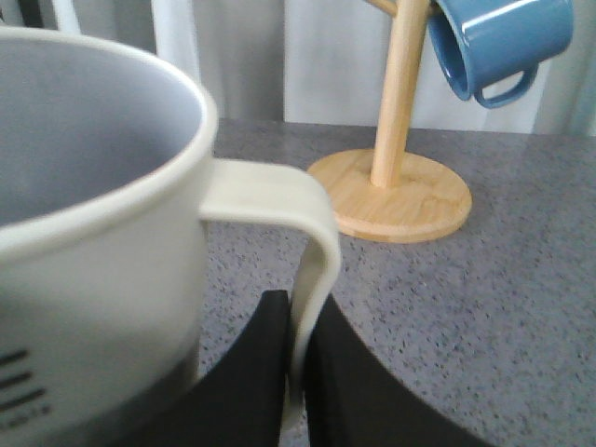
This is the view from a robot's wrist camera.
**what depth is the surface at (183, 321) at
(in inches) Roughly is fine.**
3in.

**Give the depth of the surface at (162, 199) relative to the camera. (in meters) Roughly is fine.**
0.06m.

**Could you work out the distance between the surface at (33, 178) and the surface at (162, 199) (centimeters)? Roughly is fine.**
6cm.

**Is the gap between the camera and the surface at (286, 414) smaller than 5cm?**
No.

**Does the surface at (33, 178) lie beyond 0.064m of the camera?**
Yes.

